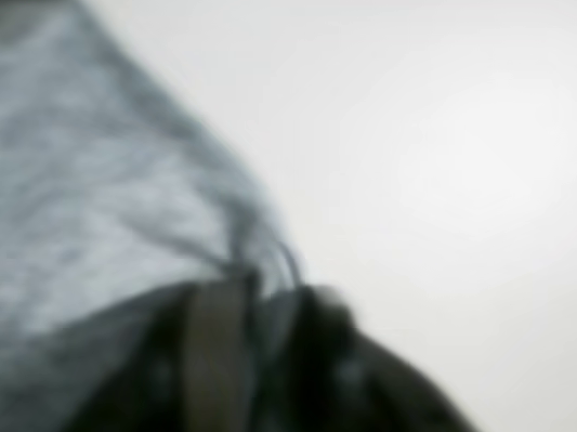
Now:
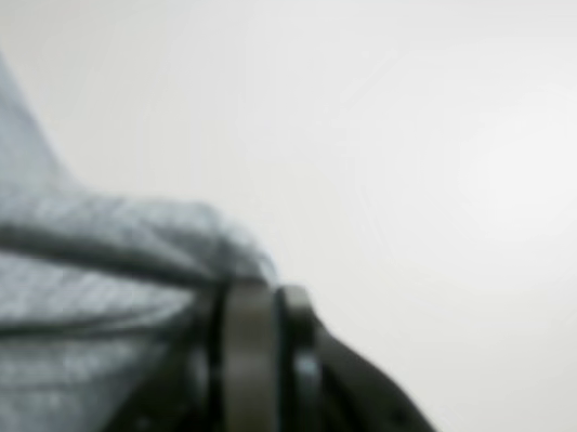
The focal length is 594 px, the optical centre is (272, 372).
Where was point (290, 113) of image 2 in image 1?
[553, 64]
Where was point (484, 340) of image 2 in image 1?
out of view
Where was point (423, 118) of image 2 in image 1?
out of view
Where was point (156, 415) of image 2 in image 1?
on the gripper
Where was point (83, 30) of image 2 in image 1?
out of view
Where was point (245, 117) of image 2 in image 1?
[489, 59]
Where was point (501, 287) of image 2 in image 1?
out of view
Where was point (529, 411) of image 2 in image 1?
out of view
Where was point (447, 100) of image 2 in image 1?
out of view
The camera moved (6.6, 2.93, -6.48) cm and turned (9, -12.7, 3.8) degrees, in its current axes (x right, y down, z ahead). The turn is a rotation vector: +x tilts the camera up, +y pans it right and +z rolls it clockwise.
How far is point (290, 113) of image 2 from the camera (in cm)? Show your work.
Same point in image 1: (553, 64)
Lens distortion: small
With the camera's turn undone = (553, 64) rotated by (-9, 12.7, -3.8) degrees = (686, 119)
Shift in x = 686 - 290 = 396 px
Pixels from centre = 686 - 272 = 414 px
Depth = (focal length · move right - pixels from centre · move ahead) / shift = (594 · 6.6 - 414 · (-6.48)) / 396 = (3920.4 - (-2682.72)) / 396 = 6603.12 / 396 = 16.7 cm
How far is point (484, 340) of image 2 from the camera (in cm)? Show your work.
Same point in image 1: out of view, so can't triangulate
Depth by eye ≈ 17.1 cm
